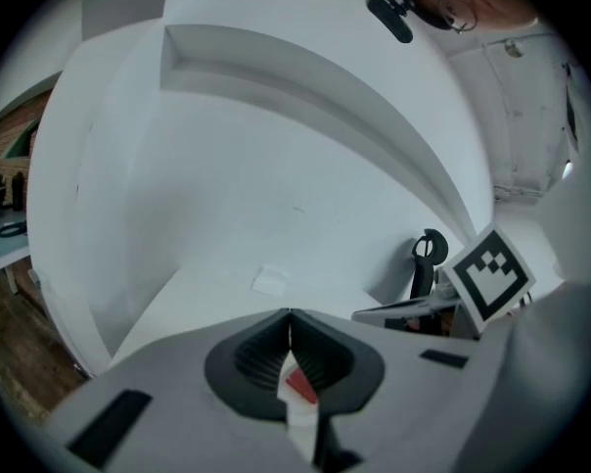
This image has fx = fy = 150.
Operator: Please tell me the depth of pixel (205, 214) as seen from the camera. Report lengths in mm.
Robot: Approximately 394 millimeters.
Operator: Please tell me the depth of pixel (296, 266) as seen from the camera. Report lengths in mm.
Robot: Approximately 531 millimeters.
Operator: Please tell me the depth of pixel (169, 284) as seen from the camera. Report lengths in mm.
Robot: Approximately 312 millimeters.
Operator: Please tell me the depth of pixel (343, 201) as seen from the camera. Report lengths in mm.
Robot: Approximately 531 millimeters.
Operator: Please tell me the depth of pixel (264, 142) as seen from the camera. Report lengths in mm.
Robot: Approximately 397 millimeters.
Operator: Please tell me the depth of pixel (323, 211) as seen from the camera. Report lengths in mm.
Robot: Approximately 513 millimeters.
